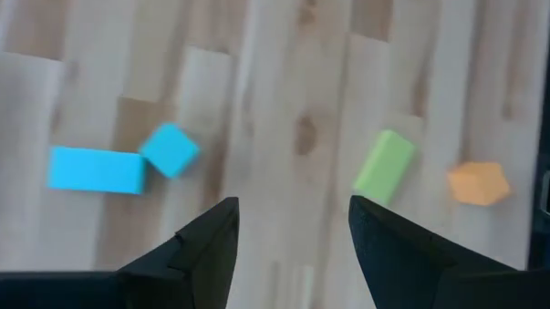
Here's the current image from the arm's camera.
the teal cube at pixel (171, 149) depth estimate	203 mm
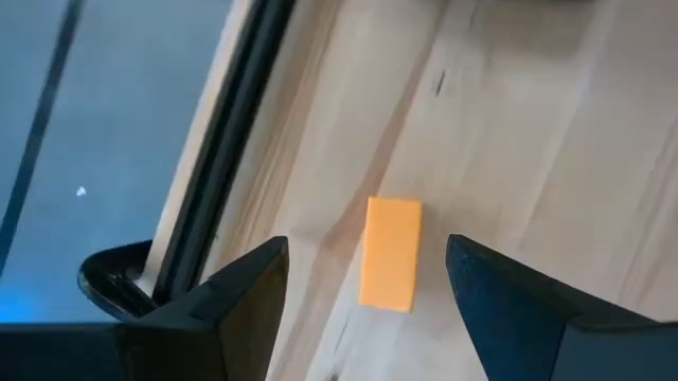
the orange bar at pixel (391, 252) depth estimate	185 mm
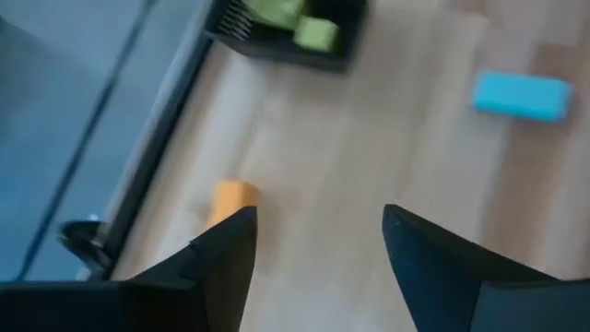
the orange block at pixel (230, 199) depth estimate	279 mm
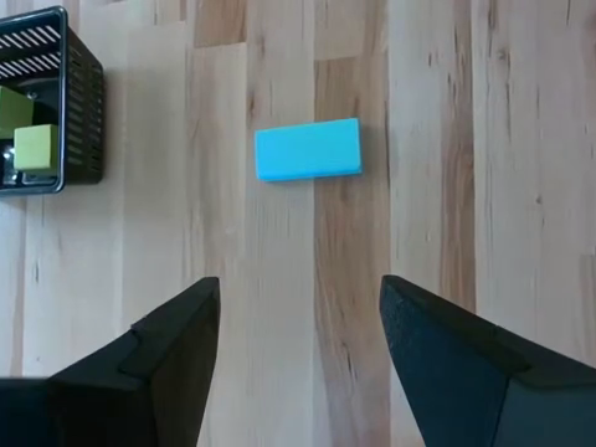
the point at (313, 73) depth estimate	247 mm
